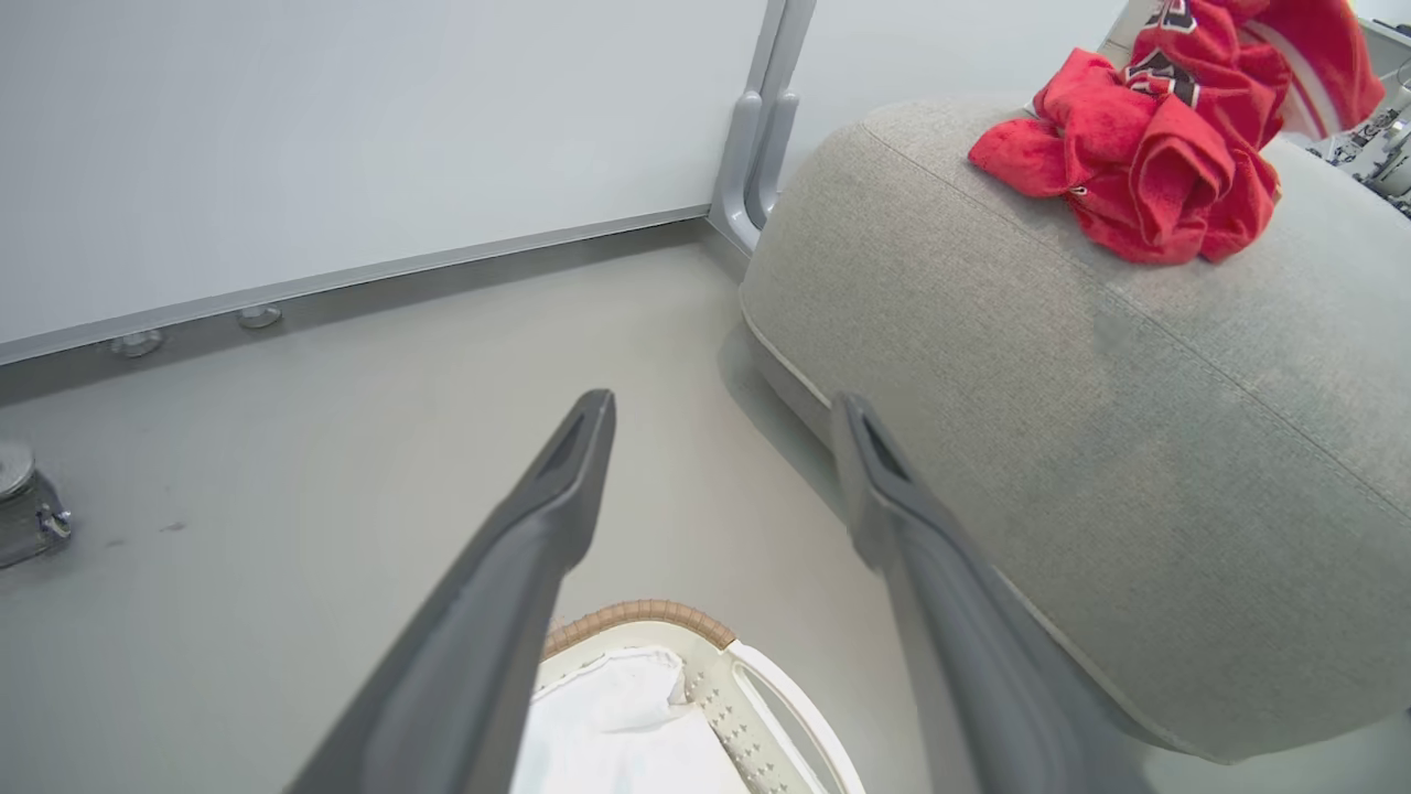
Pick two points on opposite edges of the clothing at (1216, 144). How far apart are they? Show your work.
Real span ≈ 12.8 cm
Edges: (1132, 54), (1274, 206)
Apparent span = √((1274 − 1132)² + (206 − 54)²) = 208 px
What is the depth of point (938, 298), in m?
0.39
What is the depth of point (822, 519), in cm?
55.9
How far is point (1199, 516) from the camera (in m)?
0.31
